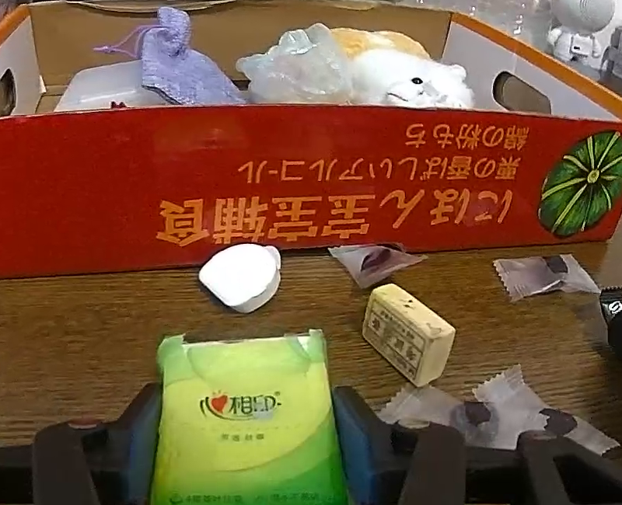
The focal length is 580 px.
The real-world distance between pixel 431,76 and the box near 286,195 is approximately six inches.
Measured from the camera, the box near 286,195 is nine inches away.
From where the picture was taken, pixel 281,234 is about nine inches away.
